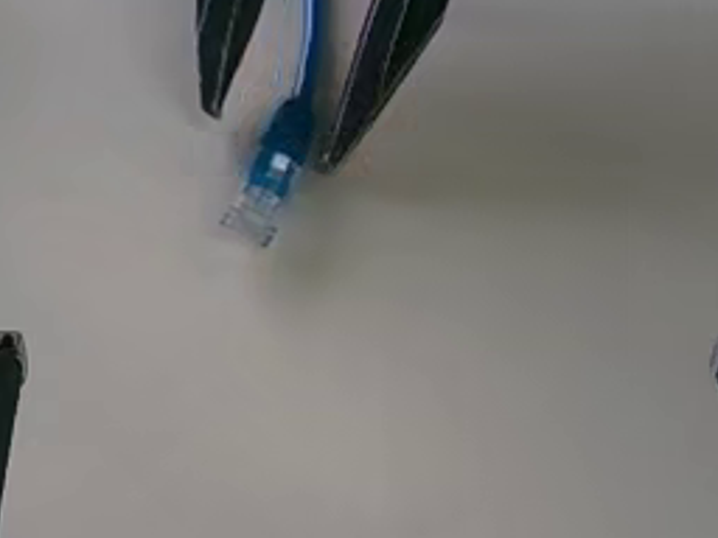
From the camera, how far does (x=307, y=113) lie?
0.249m

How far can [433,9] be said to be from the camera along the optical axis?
241 mm

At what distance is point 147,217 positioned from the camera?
22.9 centimetres

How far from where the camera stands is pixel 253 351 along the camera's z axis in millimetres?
212

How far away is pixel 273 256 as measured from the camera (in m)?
0.227

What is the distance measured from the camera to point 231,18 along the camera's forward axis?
240 millimetres

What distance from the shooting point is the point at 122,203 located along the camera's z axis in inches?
9.08

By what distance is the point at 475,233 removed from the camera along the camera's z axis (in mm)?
237
